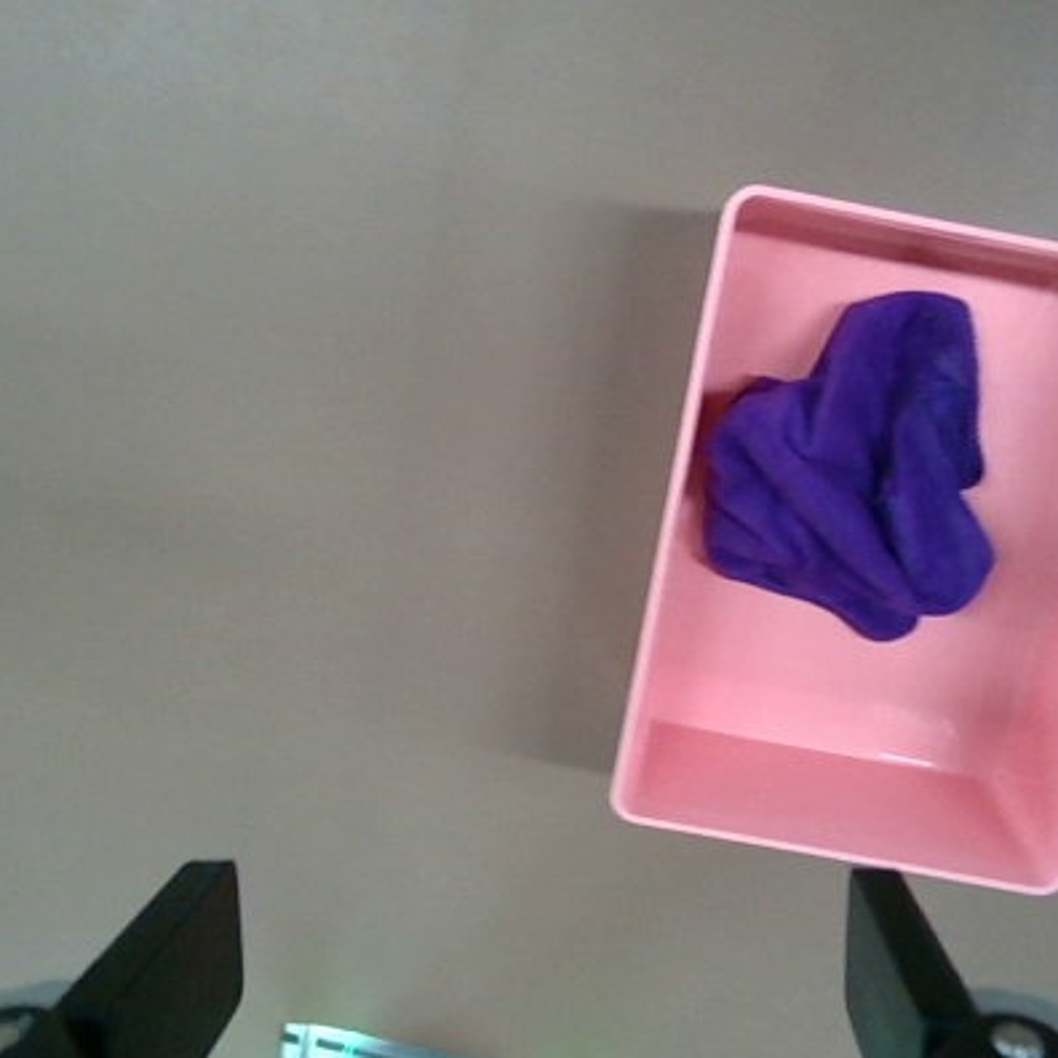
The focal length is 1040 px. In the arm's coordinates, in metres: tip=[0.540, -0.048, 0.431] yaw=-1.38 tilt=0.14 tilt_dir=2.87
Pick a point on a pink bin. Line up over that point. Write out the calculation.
Pink bin: pixel (832, 818)
Spot straight below the gripper: (645, 433)
Error right in the picture ≈ 0.102 m
Error up in the picture ≈ -0.201 m
Picture right, in the arm's axes = (cos(yaw), sin(yaw)) = (cos(-1.38), sin(-1.38)) = (0.190, -0.982)
Picture up, in the arm's axes = (-sin(yaw), cos(yaw)) = (0.982, 0.190)
Move = error right × picture right + error up × picture up = 0.102 × (0.190, -0.982) + (-0.201) × (0.982, 0.190) = (-0.178, -0.138) m
Target = tip + move = (0.540, -0.048) + (-0.178, -0.138) = (0.362, -0.186) m
Length of the move = √((-0.178)² + (-0.138)²) = 0.225 m
Already lined up (within 0.02 m)? 0.225 ≥ 0.02, so no
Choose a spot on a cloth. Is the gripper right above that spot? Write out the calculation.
Cloth: pixel (858, 471)
Spot straight below the gripper: (645, 433)
Error right in the picture ≈ 0.114 m
Error up in the picture ≈ -0.015 m
Picture right, in the arm's axes = (cos(yaw), sin(yaw)) = (cos(-1.38), sin(-1.38)) = (0.190, -0.982)
Picture up, in the arm's axes = (-sin(yaw), cos(yaw)) = (0.982, 0.190)
Move = error right × picture right + error up × picture up = 0.114 × (0.190, -0.982) + (-0.015) × (0.982, 0.190) = (0.007, -0.115) m
Target = tip + move = (0.540, -0.048) + (0.007, -0.115) = (0.547, -0.163) m
Length of the move = √(0.007² + (-0.115)²) = 0.115 m
Lined up (within 0.02 m)? 0.115 ≥ 0.02, so no
